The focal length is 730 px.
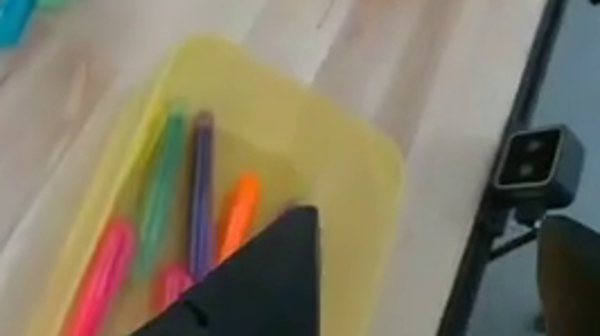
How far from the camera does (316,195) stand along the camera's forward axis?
0.397m

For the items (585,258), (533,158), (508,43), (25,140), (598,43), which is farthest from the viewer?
(598,43)

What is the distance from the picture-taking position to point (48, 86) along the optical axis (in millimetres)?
331

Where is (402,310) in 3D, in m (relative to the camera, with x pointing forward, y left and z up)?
(0.416, -0.059, -0.080)

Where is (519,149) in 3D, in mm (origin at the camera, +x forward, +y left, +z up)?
(448, -138, 11)

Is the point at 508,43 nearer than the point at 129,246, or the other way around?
the point at 129,246

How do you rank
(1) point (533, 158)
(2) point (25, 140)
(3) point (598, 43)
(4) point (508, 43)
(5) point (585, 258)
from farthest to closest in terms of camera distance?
(3) point (598, 43) → (4) point (508, 43) → (1) point (533, 158) → (2) point (25, 140) → (5) point (585, 258)

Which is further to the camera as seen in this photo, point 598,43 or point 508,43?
point 598,43

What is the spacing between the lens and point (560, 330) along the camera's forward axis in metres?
0.094

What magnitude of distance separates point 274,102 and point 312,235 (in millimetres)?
262

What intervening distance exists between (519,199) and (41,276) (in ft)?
0.887

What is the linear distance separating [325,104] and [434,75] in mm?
132

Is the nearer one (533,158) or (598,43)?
(533,158)

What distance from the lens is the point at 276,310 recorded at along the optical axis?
0.248 ft

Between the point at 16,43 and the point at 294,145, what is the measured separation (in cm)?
14.1

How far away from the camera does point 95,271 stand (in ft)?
1.069

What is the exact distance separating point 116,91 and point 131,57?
19 mm

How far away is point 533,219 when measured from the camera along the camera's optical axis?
0.444 metres

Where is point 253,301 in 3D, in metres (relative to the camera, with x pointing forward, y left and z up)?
(0.078, 0.005, -0.014)

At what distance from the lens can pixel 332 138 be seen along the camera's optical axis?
14.37 inches

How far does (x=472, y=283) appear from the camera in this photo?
1.459 ft

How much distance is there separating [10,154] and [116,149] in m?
0.044

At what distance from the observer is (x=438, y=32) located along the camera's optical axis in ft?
1.507
